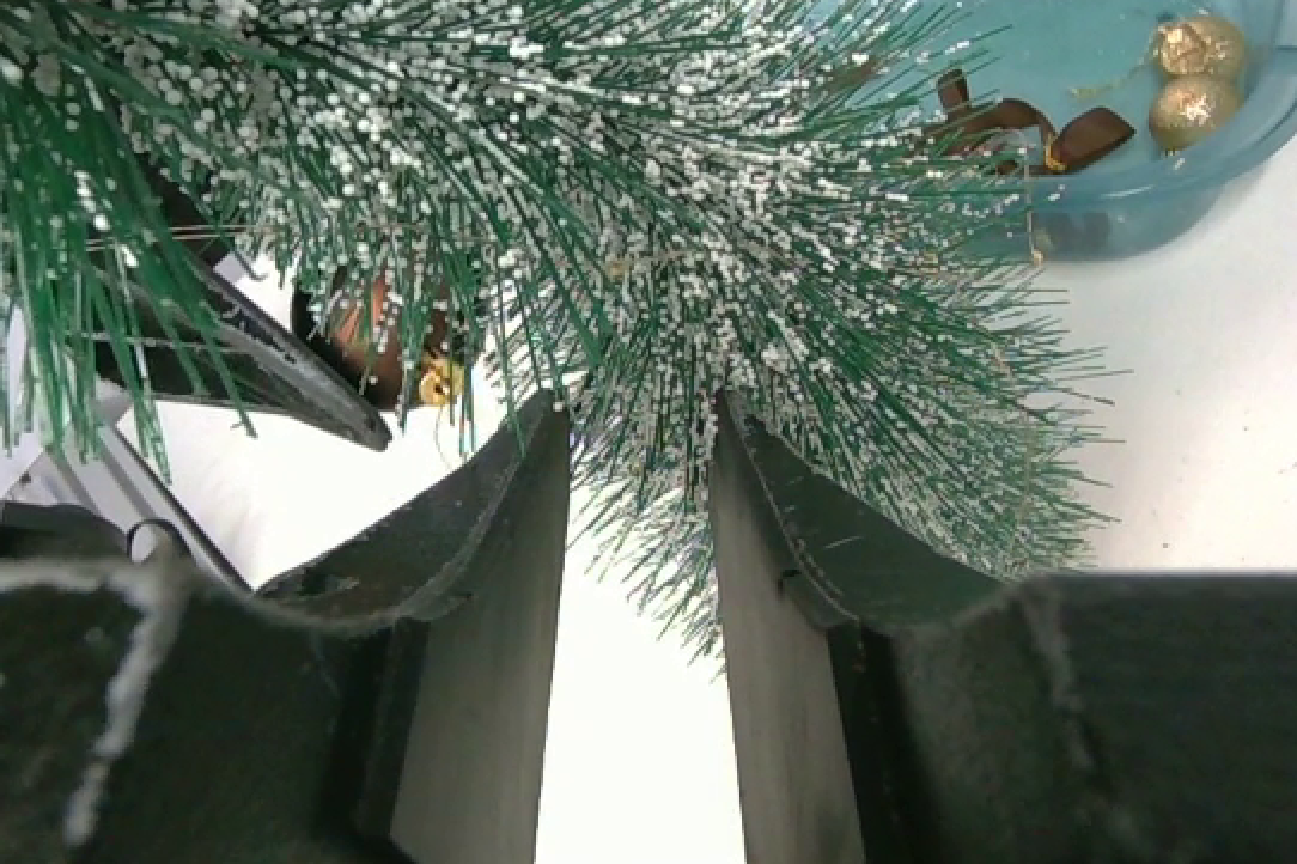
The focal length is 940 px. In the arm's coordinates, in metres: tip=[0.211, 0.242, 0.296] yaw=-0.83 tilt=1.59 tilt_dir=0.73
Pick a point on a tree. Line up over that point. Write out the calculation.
Tree: pixel (587, 132)
Spot straight below the gripper: (633, 412)
Offset right in the picture ≈ 0.017 m (as if seen from straight overhead; perspective puts the point's pixel left of the landing spot)
Offset up in the picture ≈ 0.009 m
Picture right, in the arm's axes = (cos(yaw), sin(yaw)) = (cos(-0.83), sin(-0.83)) = (0.675, -0.738)
Picture up, in the arm's axes = (-sin(yaw), cos(yaw)) = (0.738, 0.675)
Move = offset right × picture right + offset up × picture up = 0.017 × (0.675, -0.738) + 0.009 × (0.738, 0.675) = (0.018, -0.006) m
New position = tip + move = (0.211, 0.242) + (0.018, -0.006) = (0.229, 0.236) m
Distance to move = √(0.018² + (-0.006)²) = 0.019 m
Lined up to begin with (within 0.02 m)? 0.019 < 0.02, so yes
